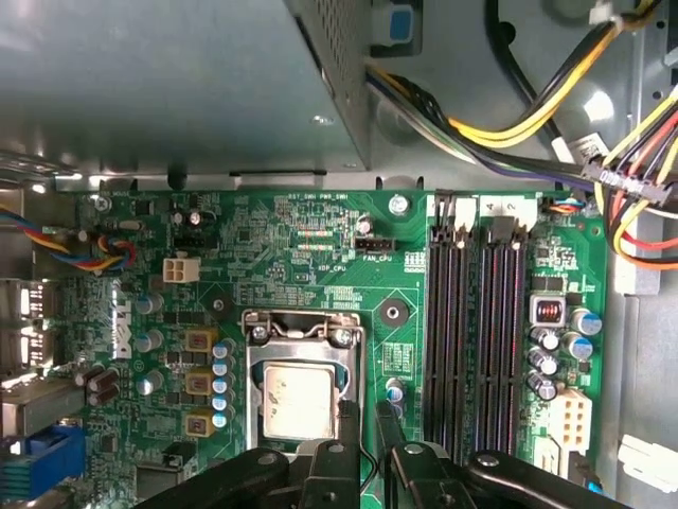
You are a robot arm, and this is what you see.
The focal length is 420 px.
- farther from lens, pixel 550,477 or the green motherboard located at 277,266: the green motherboard located at 277,266
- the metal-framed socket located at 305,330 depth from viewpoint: 18 centimetres
